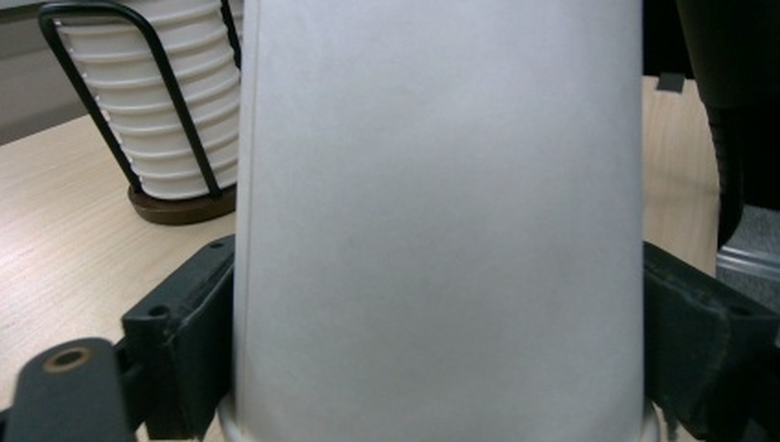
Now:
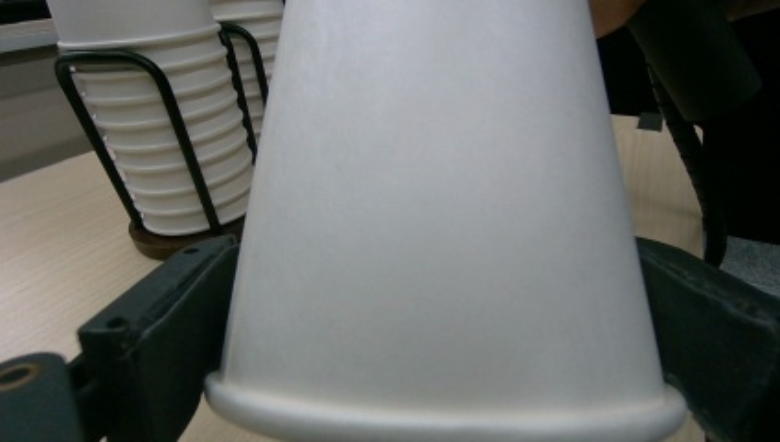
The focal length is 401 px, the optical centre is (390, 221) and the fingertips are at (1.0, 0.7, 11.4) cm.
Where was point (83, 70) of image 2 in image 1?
[69, 24]
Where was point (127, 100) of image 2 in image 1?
[117, 57]
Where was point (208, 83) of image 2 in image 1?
[202, 39]
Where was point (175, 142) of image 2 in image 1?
[169, 102]
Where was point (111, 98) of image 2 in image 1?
[100, 55]
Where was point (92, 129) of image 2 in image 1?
[83, 88]
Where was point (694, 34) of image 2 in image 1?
out of view
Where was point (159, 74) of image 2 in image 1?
[147, 28]
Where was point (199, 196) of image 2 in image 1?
[197, 159]
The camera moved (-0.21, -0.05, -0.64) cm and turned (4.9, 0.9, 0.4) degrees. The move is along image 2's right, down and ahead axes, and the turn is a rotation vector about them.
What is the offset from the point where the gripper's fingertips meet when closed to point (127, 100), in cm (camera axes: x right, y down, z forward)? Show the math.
In image 1: (117, 57)
Lens distortion: small
Without the rotation = (117, 57) rotated by (-4.9, -0.9, -0.4) degrees = (115, 96)
Shift in x = 115 - 127 = -12 px
Pixels from centre = 115 - 390 = -275 px
Depth = (focal length × move right - pixels from centre × move ahead) / shift = (401 × (-0.21) - (-275) × (-0.64)) / (-12) = (-84.21 - 176) / (-12) = -260.21 / (-12) = 21.7 cm
Right of the camera ≈ -14.4 cm
Down from the camera ≈ -6.6 cm
From the fingertips = (right, down, depth) - fingertips = (-14.4, -6.6, 21.7) - (1.0, 0.7, 11.4) = (-15.4, -7.3, 10.3) cm
Would the fingertips close on that exact spot? no
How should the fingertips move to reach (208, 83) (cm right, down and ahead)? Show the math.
In image 1: (202, 39)
Lens distortion: small
Without the rotation = (202, 39) rotated by (-4.9, -0.9, -0.4) degrees = (200, 79)
Shift in x = 200 - 208 = -8 px, too small to triangulate
Estimated depth ≈ 23.8 cm
Right of the camera = (x - centre x) × depth / focal length = (208 - 390) × 23.8 / 401 = -10.8 cm
Down from the camera = (y - centre y) × depth / focal length = (83 - 221) × 23.8 / 401 = -8.2 cm
From the fingertips = (right, down, depth) - fingertips = (-10.8, -8.2, 23.8) - (1.0, 0.7, 11.4) = (-11.8, -8.9, 12.4) cm
Would the fingertips close on that exact spot? no
